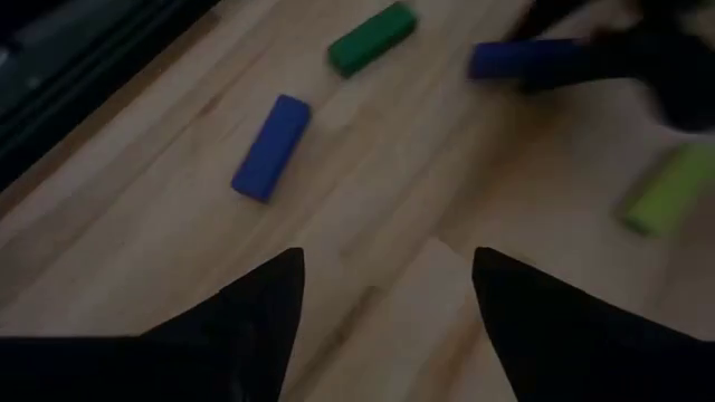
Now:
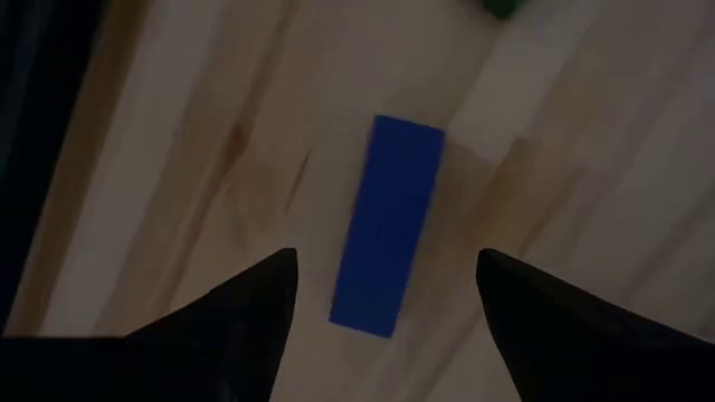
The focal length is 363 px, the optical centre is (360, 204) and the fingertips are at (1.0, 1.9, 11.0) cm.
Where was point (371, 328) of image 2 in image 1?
[255, 191]
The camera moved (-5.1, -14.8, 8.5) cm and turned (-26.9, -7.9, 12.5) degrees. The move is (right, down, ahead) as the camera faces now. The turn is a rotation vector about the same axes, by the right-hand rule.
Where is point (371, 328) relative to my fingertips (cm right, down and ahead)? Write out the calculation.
Same point in image 1: (255, 191)
Lens distortion: small
Corrected for the turn = (255, 191) rotated by (26.9, 7.9, -12.5) degrees = (278, 30)
Shift in y = 30 - 328 = -298 px
Pixels from centre = 30 - 204 = -174 px
Depth = (focal length · move down - pixels from centre · move ahead) / shift = (363 · (-14.8) - (-174) · 8.5) / (-298) = (-5372.4 - (-1479)) / (-298) = -3893.4 / (-298) = 13.1 cm
Right of the camera = (x - centre x) · depth / focal length = (371 - 360) · 13.1 / 363 = 0.4 cm
Down from the camera = (y - centre y) · depth / focal length = (328 - 204) · 13.1 / 363 = 4.5 cm
From the fingertips = (right, down, depth) - fingertips = (0.4, 4.5, 13.1) - (1.0, 1.9, 11.0) = (-0.6, 2.6, 2.1) cm
Is that point where the fingertips would close? no
